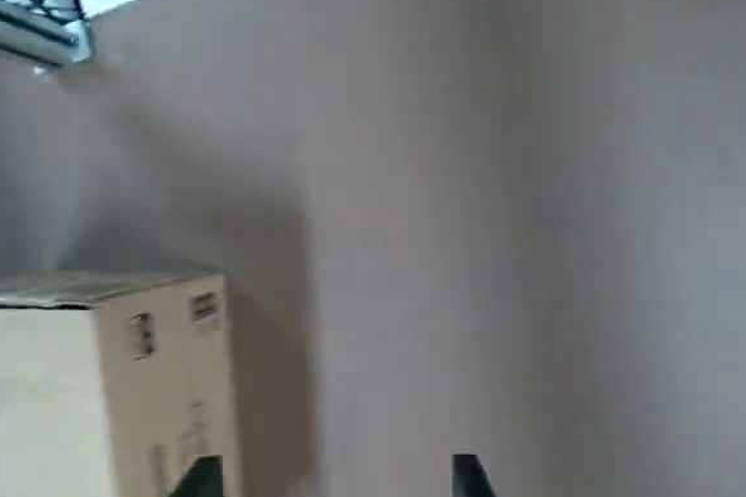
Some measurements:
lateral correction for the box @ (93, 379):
left
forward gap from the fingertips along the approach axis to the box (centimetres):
22.1
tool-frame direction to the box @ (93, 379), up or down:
down
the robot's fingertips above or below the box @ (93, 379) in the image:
below
